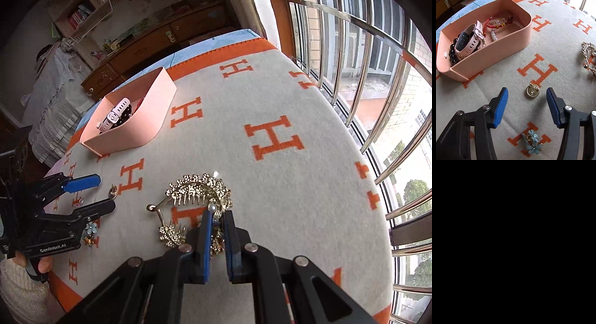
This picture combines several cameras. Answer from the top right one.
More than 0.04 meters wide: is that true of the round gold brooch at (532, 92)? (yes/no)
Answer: no
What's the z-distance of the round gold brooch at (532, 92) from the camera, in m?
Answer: 0.127 meters
